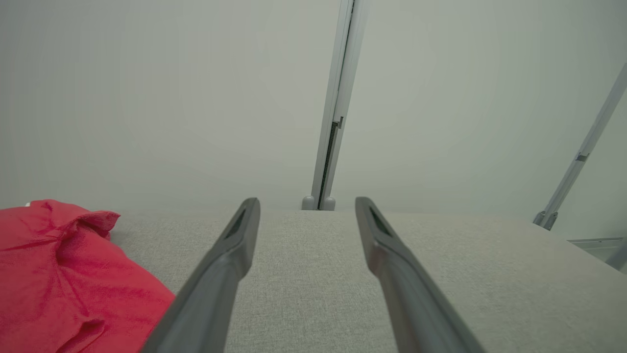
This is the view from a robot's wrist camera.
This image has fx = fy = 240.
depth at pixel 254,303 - 24.7 cm
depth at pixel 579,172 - 93.5 cm
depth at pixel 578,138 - 87.0 cm
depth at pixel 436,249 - 38.0 cm
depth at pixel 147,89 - 58.4 cm
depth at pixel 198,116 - 63.2 cm
